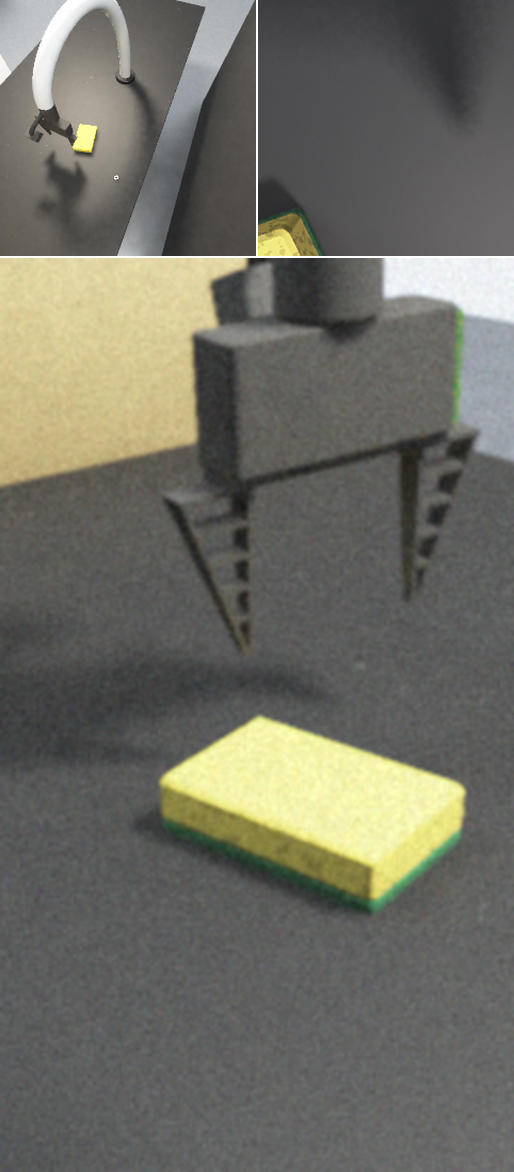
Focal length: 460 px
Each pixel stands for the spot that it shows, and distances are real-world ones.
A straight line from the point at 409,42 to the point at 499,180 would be 2.6 in long.
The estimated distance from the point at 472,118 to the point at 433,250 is 2.3 in.
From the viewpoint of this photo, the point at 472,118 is 7.2 in away.
